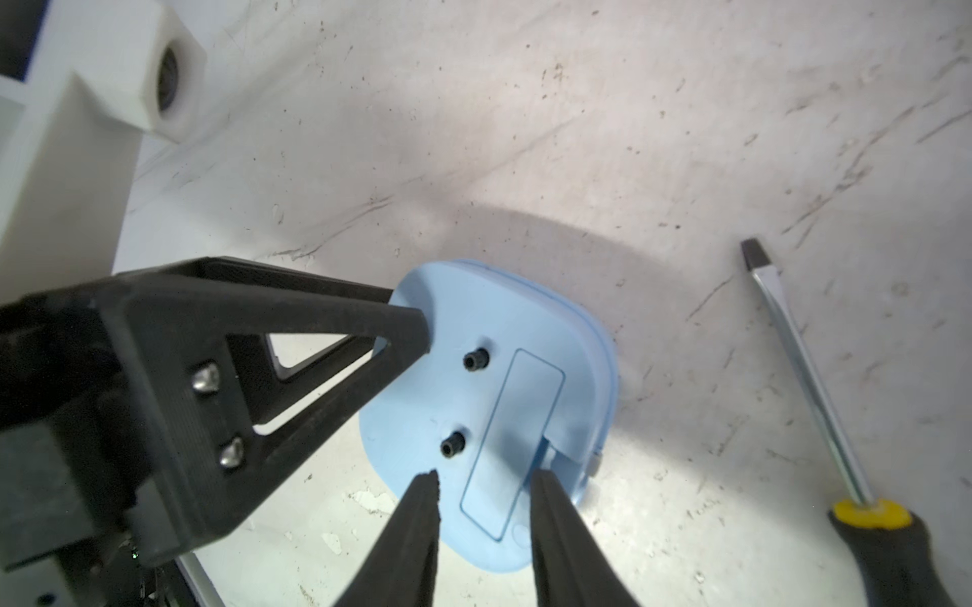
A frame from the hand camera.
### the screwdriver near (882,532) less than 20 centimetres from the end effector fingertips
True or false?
true

